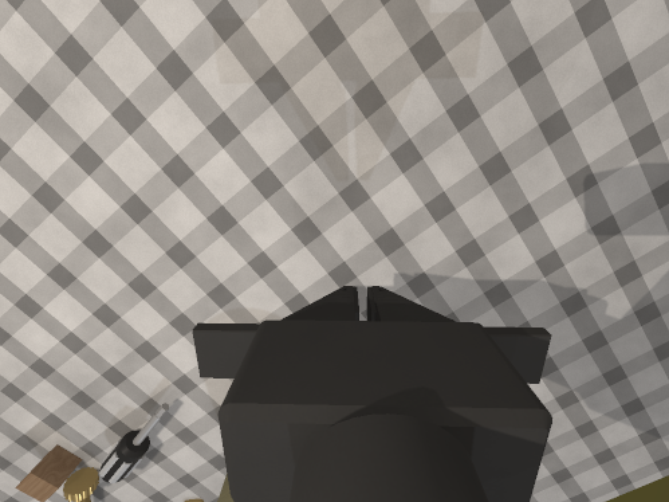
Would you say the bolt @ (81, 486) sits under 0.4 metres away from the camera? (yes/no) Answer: Yes
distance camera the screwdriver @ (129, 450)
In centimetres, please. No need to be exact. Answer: 25 centimetres
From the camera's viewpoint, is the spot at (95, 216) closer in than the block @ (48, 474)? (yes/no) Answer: Yes
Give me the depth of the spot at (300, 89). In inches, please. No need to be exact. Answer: 7 inches
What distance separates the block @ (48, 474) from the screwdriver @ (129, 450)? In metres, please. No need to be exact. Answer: 0.08 metres
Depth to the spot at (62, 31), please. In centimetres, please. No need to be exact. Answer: 17 centimetres
